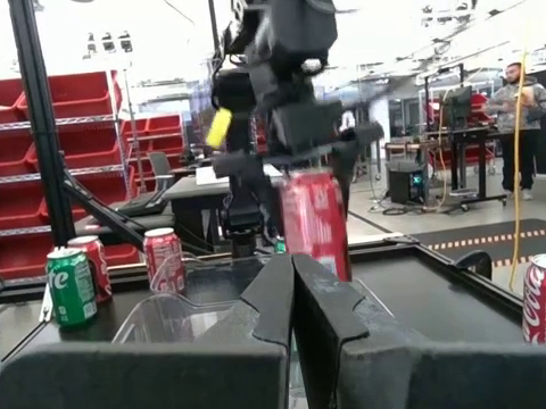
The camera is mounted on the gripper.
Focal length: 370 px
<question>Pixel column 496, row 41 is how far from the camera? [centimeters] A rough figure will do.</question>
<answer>Looks like 512 centimeters.</answer>
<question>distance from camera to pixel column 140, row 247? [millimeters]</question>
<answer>It's 789 millimeters away.</answer>
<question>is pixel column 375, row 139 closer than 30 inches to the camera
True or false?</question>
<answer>true</answer>
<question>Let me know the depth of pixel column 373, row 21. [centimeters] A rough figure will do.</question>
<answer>Close to 508 centimeters.</answer>
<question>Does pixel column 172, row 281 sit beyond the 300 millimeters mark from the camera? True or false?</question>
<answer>true</answer>
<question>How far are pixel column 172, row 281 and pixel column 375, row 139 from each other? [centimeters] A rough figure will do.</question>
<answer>My estimate is 47 centimeters.</answer>
